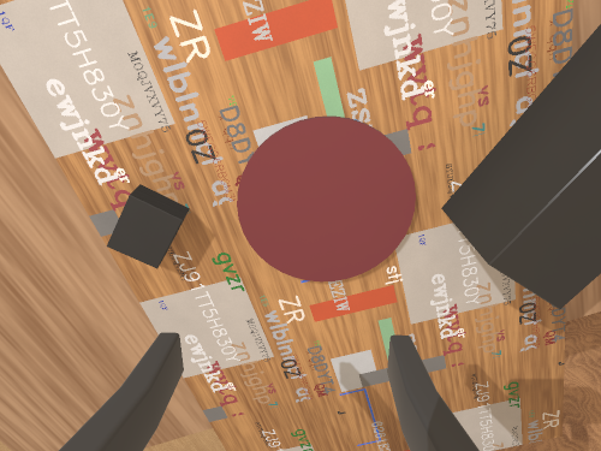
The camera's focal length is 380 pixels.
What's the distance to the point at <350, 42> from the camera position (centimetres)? Approximately 18.3 cm.
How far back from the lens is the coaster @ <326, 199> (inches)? 8.5 in.
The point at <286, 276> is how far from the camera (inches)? 9.6 in or so.
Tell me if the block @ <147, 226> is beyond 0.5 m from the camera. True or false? false
